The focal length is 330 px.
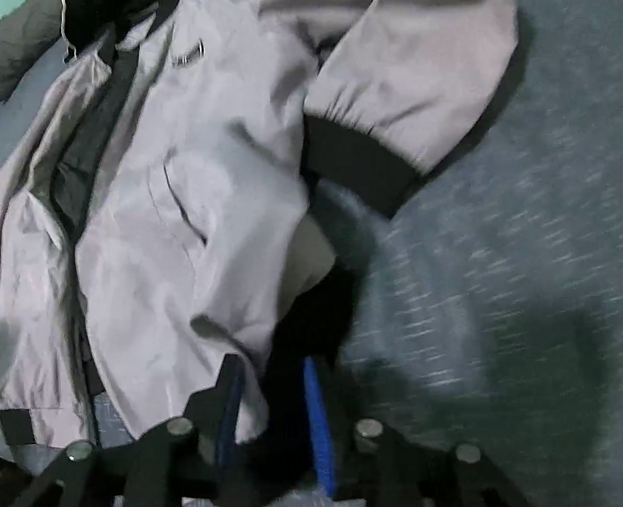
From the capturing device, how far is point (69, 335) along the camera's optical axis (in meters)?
0.228

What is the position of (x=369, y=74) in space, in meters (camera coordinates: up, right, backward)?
(0.123, 0.042, -0.203)

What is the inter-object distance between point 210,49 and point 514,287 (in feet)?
1.118

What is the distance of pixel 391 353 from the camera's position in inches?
6.38

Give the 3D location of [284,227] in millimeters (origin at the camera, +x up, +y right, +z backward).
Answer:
(11, -11, -143)

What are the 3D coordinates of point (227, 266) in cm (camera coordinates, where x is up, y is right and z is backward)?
(-0.5, -3.5, -13.7)

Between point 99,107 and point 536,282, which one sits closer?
point 536,282

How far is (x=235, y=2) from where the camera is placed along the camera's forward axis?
1.026 ft

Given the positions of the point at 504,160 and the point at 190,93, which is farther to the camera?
the point at 190,93

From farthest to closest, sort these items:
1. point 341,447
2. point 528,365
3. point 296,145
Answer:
1. point 296,145
2. point 528,365
3. point 341,447

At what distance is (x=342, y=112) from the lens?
0.199m

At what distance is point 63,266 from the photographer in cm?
25.5

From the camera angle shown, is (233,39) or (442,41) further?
(233,39)

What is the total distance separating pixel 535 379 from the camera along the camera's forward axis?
131 mm

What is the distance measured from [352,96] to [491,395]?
0.631ft

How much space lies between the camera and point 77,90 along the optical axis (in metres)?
0.344

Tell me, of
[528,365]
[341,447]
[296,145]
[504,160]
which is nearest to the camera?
[341,447]

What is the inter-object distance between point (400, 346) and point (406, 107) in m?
0.141

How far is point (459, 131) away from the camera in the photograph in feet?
0.554

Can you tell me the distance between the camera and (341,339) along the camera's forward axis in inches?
6.79

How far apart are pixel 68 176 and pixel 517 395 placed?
0.460m

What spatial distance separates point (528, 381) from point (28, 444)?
0.488 meters

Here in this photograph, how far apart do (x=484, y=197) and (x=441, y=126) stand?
4.7cm
